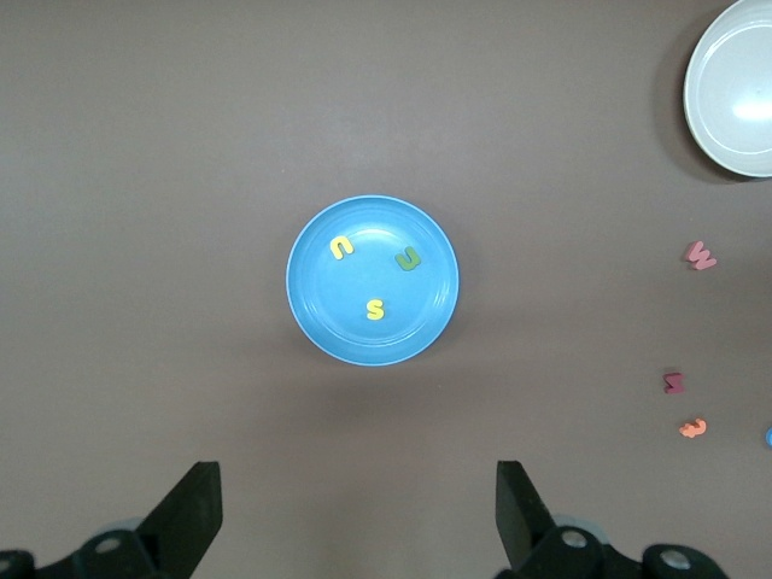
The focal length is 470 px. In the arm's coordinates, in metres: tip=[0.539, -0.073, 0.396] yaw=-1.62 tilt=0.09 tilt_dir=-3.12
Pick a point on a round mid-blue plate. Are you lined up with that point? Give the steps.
Round mid-blue plate: at (370, 265)
Where the gripper would land: (379, 287)
Gap right in the image ≈ -0.008 m
Gap up in the image ≈ 0.026 m
Image right, in the arm's axes = (cos(yaw), sin(yaw)) = (cos(-1.62), sin(-1.62)) = (-0.049, -0.999)
Image up, in the arm's axes = (-sin(yaw), cos(yaw)) = (0.999, -0.049)
Move = gap right × image right + gap up × image up = -0.008 × (-0.049, -0.999) + 0.026 × (0.999, -0.049) = (0.026, 0.007) m
Goal = tip + move = (0.539, -0.073) + (0.026, 0.007) = (0.565, -0.066) m
Distance to move = √(0.026² + 0.007²) = 0.027 m
Lined up (within 0.02 m)? 0.027 ≥ 0.02, so no
